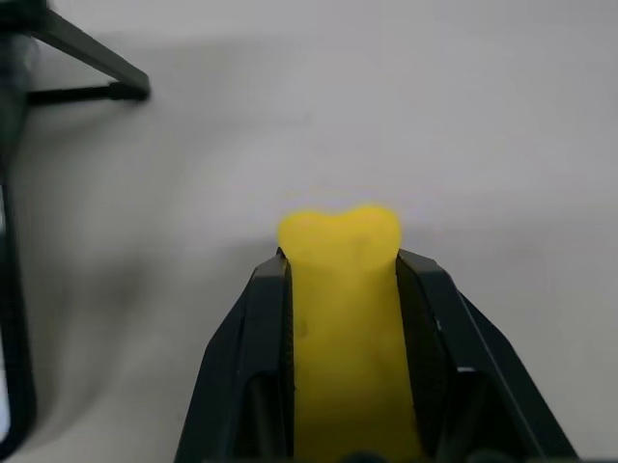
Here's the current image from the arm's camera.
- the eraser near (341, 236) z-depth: 10 cm
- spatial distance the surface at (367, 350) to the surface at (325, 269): 2 cm
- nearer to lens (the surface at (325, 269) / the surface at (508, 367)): the surface at (508, 367)
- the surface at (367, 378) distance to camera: 8 cm
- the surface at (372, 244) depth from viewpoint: 10 cm
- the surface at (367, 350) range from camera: 9 cm
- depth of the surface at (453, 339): 6 cm
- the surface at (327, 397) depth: 8 cm
